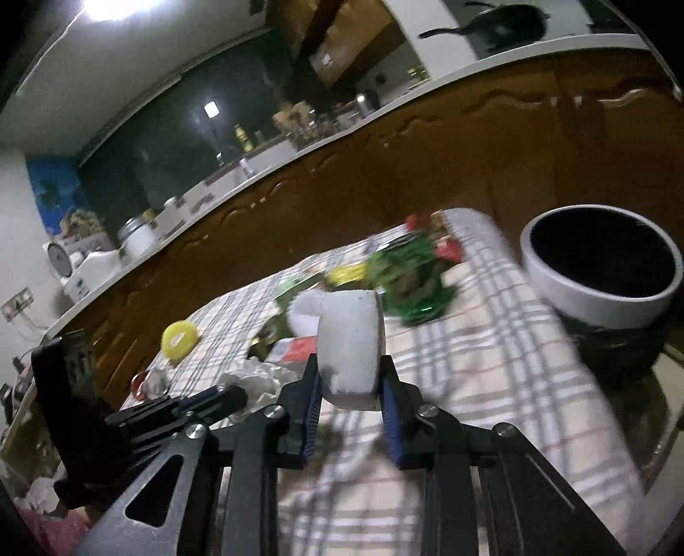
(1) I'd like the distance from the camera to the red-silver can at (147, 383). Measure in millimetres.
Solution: 345 millimetres.
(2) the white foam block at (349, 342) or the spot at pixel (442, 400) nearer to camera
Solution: The white foam block at (349, 342).
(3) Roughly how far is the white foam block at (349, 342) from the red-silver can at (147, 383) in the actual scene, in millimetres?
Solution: 441 millimetres.
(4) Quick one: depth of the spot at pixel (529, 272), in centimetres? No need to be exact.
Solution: 19 centimetres.
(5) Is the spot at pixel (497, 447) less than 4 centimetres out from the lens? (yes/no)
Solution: No.
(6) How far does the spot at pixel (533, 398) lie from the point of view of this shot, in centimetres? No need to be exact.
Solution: 13 centimetres.
